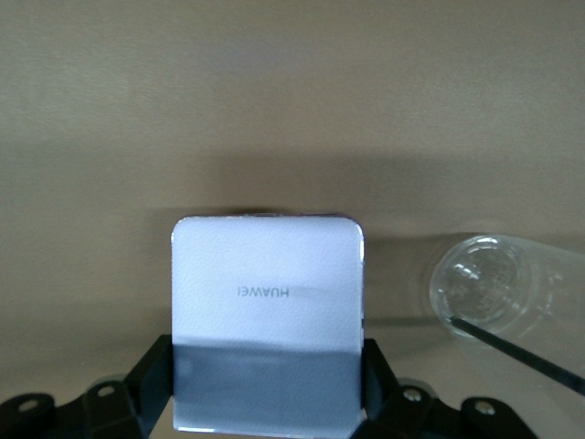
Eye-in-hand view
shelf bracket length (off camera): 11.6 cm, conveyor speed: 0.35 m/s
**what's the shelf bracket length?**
11.6 cm

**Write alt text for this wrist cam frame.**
A black gripper holds a white Huawei-branded object beside a clear cup with a dark stick in it.

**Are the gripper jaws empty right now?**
No, there's a white, rounded-corner object between them.

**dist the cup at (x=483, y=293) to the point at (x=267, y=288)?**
Around 14.4 cm.

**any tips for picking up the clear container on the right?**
Grip it gently and keep it upright.

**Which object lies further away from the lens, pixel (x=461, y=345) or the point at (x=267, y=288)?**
That's pixel (x=461, y=345).

